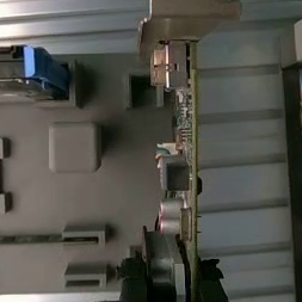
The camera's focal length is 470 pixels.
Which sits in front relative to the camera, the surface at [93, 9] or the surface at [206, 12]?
The surface at [206, 12].

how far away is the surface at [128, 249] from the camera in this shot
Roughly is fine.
41 centimetres.

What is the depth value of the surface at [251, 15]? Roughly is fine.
41 centimetres.

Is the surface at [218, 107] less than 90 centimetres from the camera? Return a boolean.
True

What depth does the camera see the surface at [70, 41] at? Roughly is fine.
41 centimetres.

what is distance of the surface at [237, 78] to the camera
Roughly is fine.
42 centimetres.

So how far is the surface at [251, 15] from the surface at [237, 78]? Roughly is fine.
6 centimetres.

